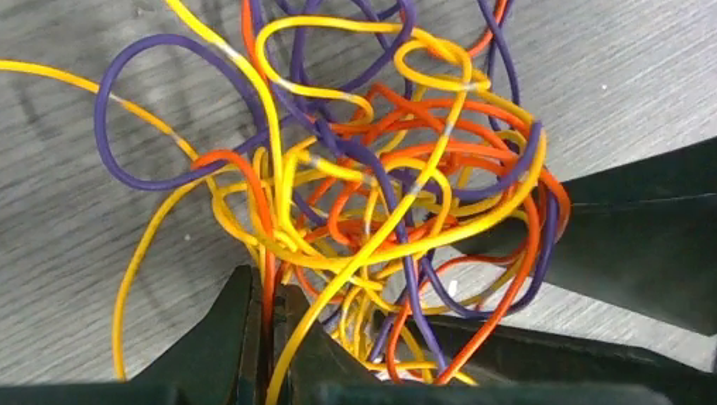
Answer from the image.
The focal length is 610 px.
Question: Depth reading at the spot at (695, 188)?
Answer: roughly 126 millimeters

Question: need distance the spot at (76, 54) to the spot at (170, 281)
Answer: roughly 56 millimeters

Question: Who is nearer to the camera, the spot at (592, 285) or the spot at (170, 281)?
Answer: the spot at (170, 281)

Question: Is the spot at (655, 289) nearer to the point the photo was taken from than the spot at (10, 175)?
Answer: nope

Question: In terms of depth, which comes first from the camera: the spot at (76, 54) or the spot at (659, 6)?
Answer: the spot at (76, 54)

